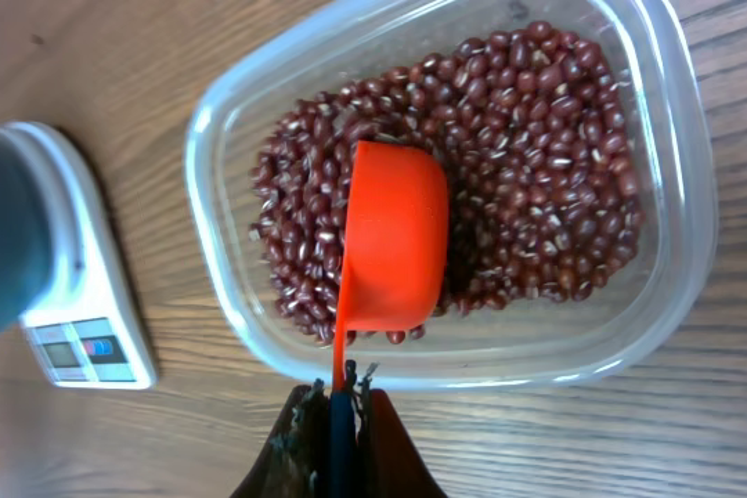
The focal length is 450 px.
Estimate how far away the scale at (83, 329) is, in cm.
34.8
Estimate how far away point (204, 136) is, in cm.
16.5
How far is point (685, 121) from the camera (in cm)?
14.9
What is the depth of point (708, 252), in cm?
15.3
